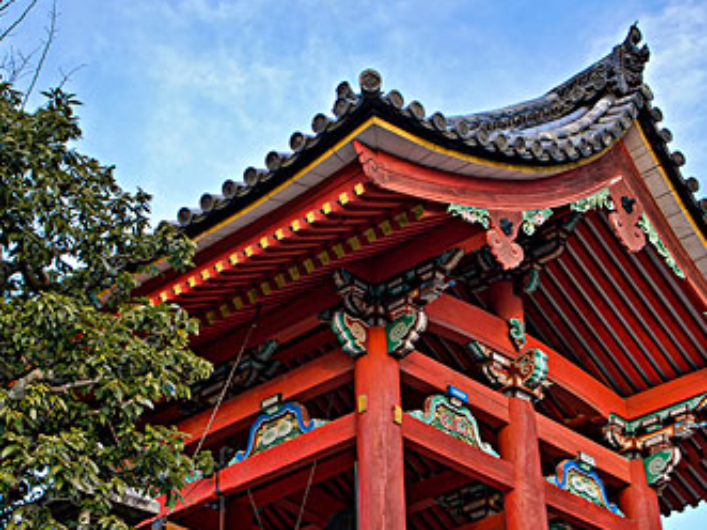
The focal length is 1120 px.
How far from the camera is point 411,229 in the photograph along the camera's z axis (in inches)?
397

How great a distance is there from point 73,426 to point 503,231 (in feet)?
15.2

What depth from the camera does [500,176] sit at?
1034cm

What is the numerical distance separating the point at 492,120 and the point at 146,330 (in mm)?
7697

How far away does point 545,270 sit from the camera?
41.5 feet

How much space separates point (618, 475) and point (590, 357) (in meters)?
1.43

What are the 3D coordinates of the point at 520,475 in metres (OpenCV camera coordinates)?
(1.55, 1.96, 10.62)

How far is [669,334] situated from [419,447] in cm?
447

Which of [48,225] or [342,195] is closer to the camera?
[48,225]

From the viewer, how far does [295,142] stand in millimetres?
9314

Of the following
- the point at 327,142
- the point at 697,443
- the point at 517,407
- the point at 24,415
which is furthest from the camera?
the point at 697,443

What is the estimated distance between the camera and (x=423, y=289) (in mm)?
10226

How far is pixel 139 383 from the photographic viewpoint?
720 centimetres

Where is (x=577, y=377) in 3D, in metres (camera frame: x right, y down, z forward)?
(2.48, 1.25, 12.73)

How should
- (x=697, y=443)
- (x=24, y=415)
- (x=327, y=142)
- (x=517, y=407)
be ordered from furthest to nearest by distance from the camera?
(x=697, y=443) > (x=517, y=407) > (x=327, y=142) > (x=24, y=415)

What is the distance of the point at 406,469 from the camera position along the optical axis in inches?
529

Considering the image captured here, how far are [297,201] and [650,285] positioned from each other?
5.13 meters

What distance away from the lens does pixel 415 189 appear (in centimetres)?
947

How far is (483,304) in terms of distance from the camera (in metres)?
12.3

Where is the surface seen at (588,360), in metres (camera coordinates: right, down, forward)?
(2.72, 1.11, 13.33)

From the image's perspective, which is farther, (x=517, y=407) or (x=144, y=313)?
(x=517, y=407)

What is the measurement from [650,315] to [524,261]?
77.9 inches

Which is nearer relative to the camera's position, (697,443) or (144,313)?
(144,313)
